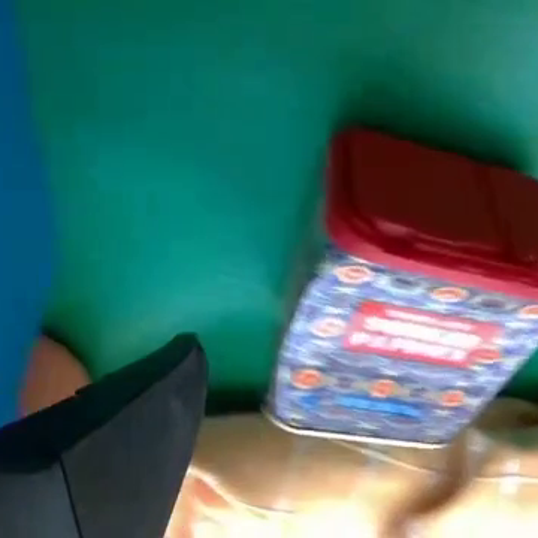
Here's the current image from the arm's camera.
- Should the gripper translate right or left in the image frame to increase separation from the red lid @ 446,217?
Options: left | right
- left
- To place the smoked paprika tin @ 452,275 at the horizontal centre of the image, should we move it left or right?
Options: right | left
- left
